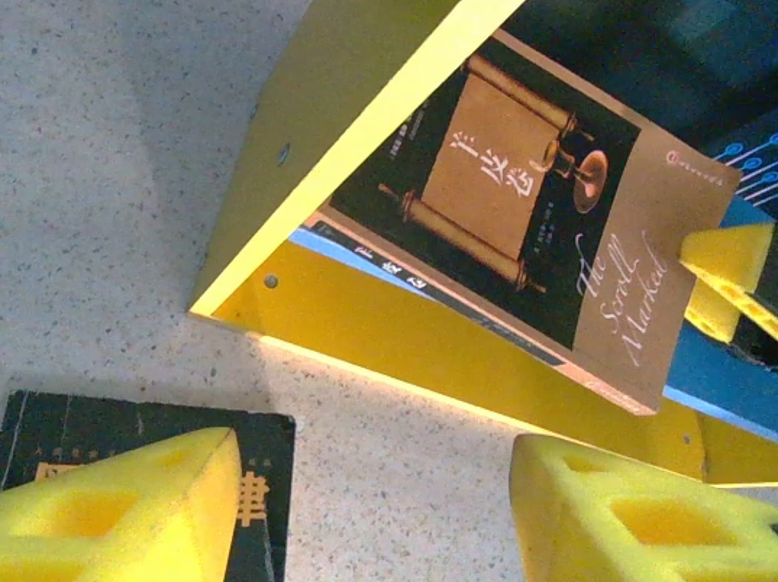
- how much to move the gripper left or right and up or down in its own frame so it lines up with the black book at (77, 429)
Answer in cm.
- Shift 14.8 cm to the left and 13.1 cm down.
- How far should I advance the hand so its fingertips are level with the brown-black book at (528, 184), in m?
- Something like 0.187 m.
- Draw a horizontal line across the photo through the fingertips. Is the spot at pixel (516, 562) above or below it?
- The spot at pixel (516, 562) appears below the fingertips in the photo.
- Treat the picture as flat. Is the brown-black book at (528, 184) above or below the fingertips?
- In the picture, the brown-black book at (528, 184) is above the fingertips.
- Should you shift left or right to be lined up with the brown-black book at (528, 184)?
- Right!
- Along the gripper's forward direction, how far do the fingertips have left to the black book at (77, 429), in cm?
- Estimated 13.9 cm.
